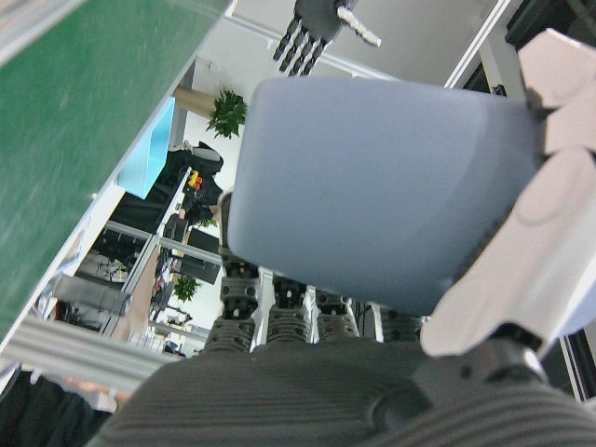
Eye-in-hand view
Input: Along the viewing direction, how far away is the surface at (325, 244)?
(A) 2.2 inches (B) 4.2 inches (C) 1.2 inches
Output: B
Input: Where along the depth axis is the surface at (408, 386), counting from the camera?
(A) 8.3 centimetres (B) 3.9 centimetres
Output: A
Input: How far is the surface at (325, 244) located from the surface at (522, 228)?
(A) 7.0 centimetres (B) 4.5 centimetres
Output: B
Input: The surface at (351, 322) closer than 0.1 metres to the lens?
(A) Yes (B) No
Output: B
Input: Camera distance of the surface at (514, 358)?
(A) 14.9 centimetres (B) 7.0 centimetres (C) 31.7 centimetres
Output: B
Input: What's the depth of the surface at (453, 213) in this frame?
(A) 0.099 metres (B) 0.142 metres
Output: A
